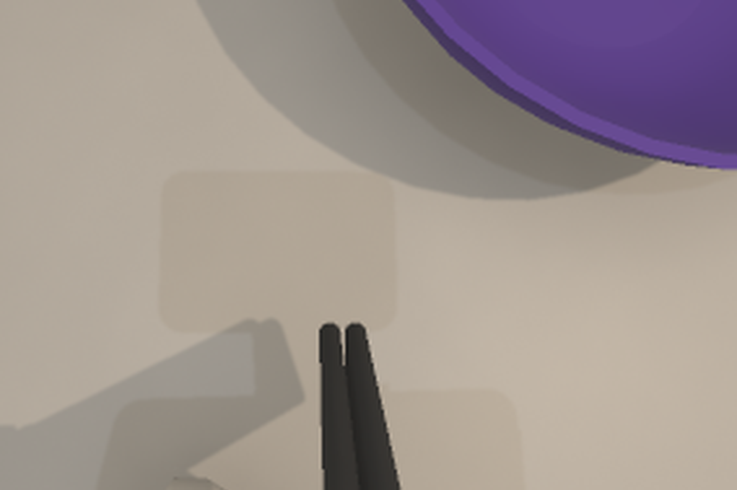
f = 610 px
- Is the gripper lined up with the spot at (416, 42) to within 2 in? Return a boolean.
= false
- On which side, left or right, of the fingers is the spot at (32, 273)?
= left
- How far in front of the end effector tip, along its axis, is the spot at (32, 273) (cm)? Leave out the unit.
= 2.3
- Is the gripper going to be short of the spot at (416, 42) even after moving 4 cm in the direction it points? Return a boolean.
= true
